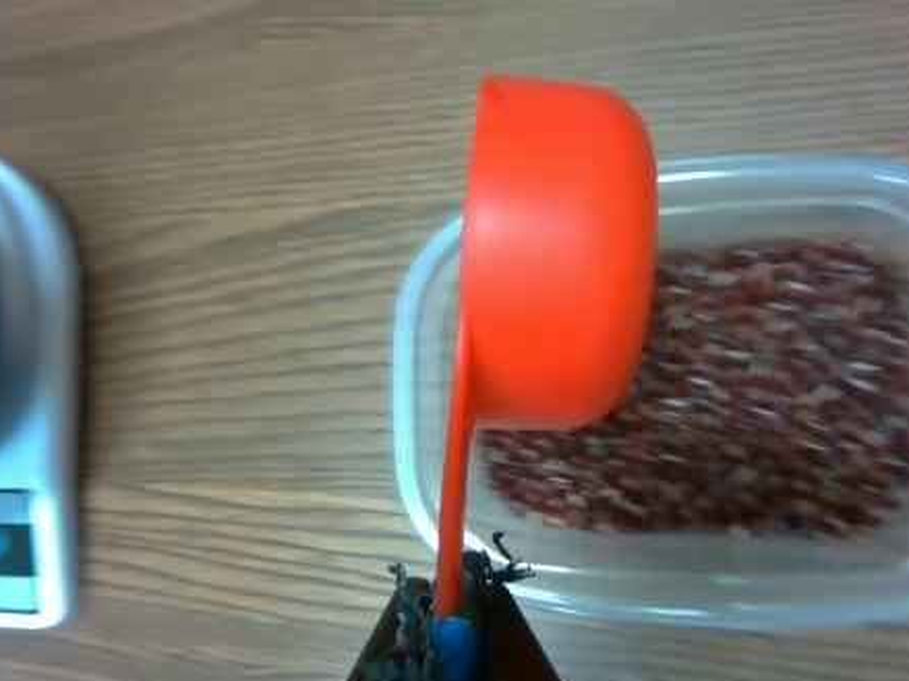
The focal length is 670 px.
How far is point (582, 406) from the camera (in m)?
0.109
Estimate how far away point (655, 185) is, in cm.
10.4
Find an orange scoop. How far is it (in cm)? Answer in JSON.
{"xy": [562, 172], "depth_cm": 9.8}
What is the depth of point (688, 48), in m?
0.251
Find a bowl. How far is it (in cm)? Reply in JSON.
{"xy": [671, 578], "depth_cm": 24.0}
